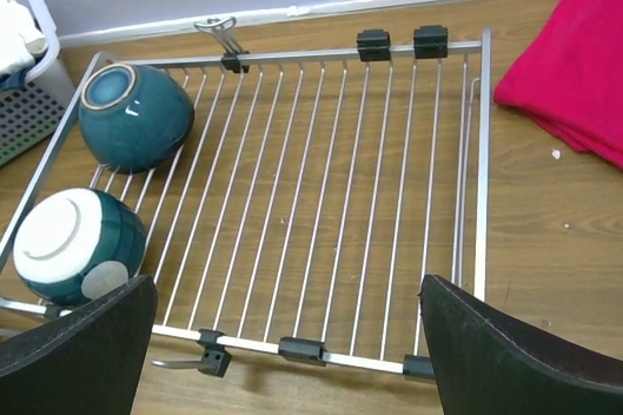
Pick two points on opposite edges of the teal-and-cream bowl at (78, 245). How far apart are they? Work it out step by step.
Actual size ≈ 10.6 cm
Opposite edges: (22, 278), (131, 211)
Apparent size = √((131 - 22)² + (278 - 211)²) = 128 px
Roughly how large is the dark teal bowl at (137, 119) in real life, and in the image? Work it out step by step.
Actual size ≈ 11.3 cm
Opposite edges: (78, 118), (193, 118)
Apparent size = 193 - 78 = 115 px
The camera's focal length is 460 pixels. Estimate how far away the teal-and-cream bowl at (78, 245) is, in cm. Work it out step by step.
Depth = focal length · actual size / apparent size = 460 · 10.6 / 128 = 38.1 cm
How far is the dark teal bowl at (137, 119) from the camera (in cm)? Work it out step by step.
Depth = focal length · actual size / apparent size = 460 · 11.3 / 115 = 45.2 cm
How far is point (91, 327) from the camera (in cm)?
10.6
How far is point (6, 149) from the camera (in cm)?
58.8
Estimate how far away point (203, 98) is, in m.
0.579
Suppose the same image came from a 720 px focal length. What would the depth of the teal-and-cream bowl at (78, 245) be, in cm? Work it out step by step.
Depth = focal length · actual size / apparent size = 720 · 10.6 / 128 = 59.6 cm
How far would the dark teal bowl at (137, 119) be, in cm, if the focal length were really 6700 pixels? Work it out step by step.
Depth = focal length · actual size / apparent size = 6700 · 11.3 / 115 = 658.3 cm
